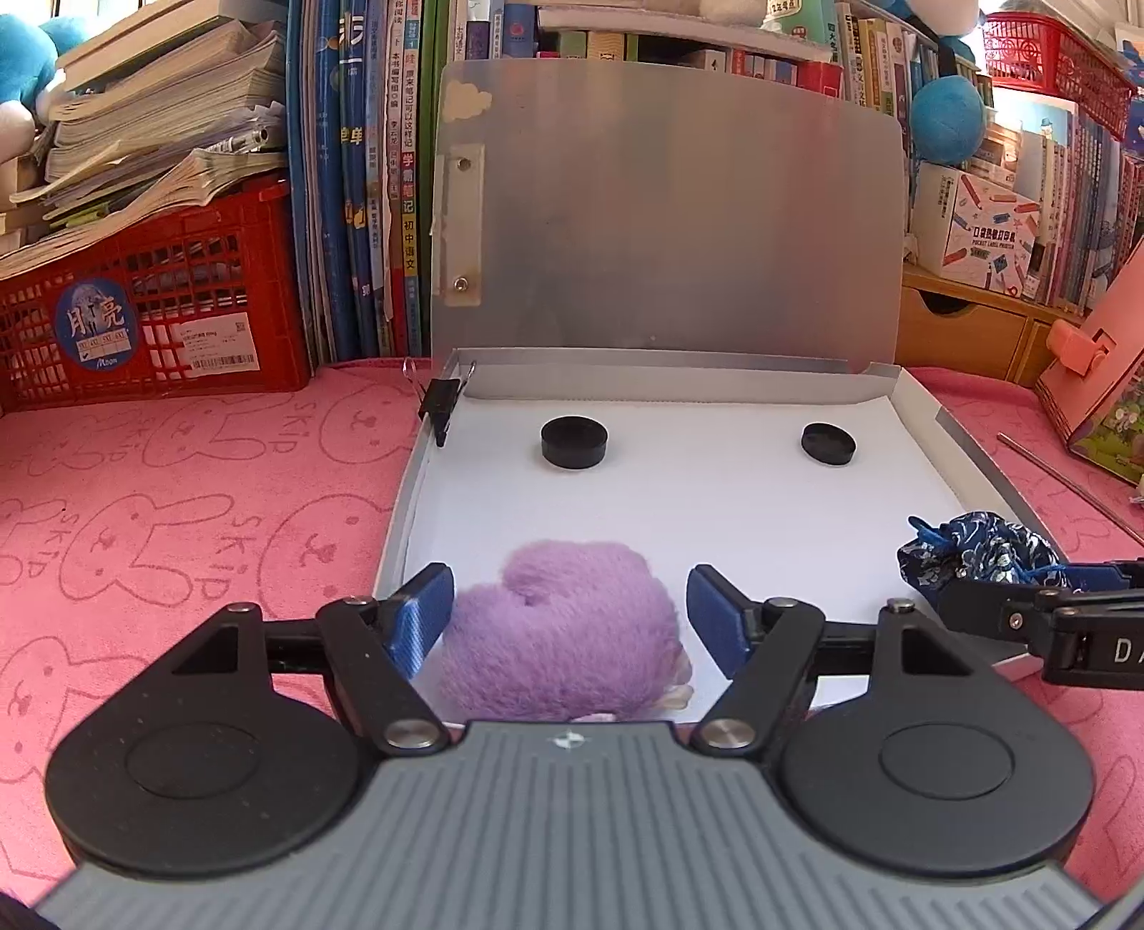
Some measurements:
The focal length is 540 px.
Prompt: Before I do anything, I need to know how wide the small black cap @ column 570, row 441 is. No need to be exact.
Response: Just about 3 centimetres.

Prompt: Give me the depth of the pink cloth @ column 141, row 518. No need to be exact.
Response: The pink cloth @ column 141, row 518 sits about 21 centimetres away.

Prompt: Quick one: depth of the small black cap @ column 570, row 441? No need to be exact.
Response: 27 centimetres from the camera.

